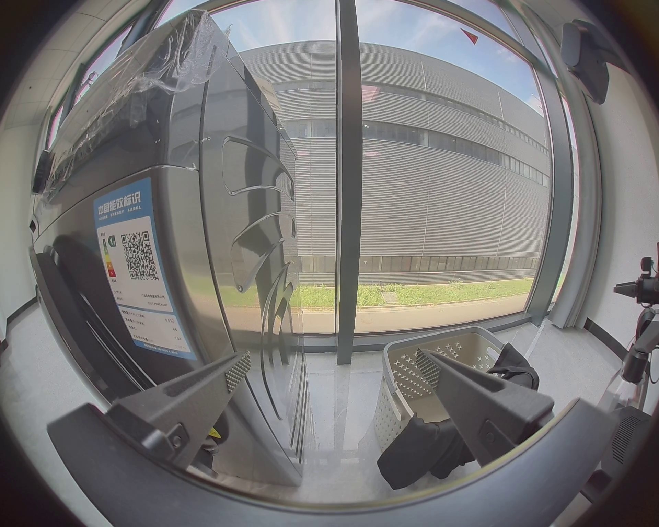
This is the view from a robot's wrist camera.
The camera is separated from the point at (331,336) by 82 centimetres.
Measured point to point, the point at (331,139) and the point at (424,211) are 48 centimetres apart.
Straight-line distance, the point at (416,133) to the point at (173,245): 84 centimetres.
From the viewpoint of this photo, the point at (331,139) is 60 centimetres away.
